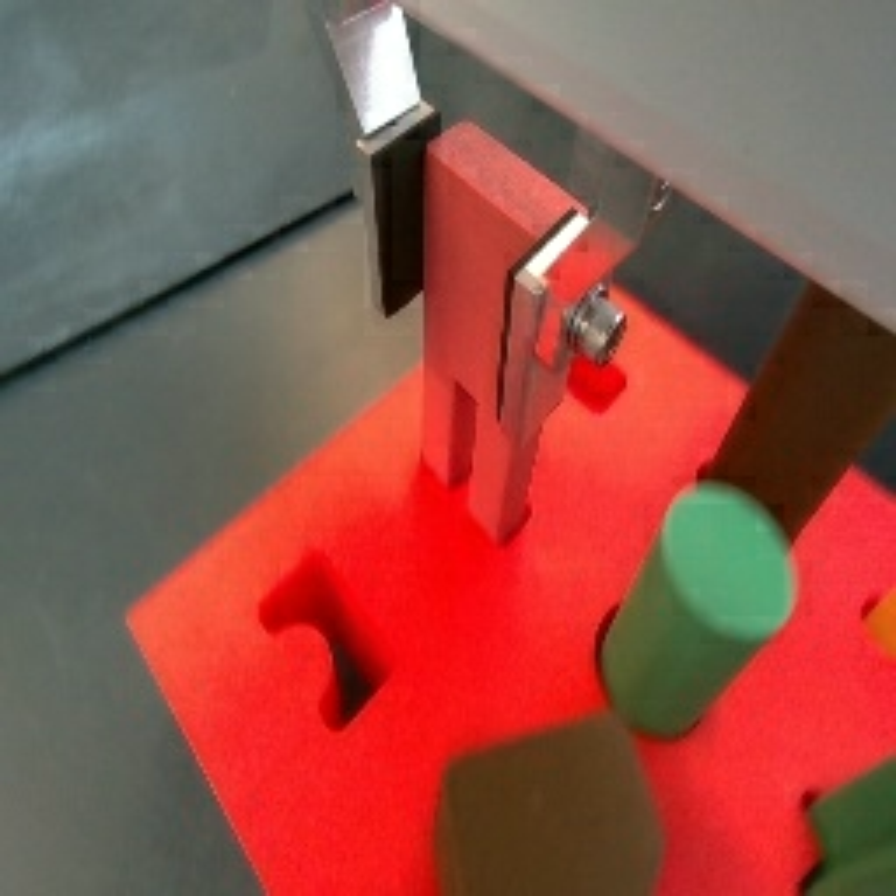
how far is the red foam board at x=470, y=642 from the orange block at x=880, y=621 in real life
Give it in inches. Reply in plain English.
About 5.4 inches, straight-line.
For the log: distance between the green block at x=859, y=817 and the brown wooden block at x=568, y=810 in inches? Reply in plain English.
The distance is about 3.5 inches.
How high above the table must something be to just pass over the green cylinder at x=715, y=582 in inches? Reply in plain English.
It reaches 4.0 inches.
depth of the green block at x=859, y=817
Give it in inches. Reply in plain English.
It's about 5.4 inches away.
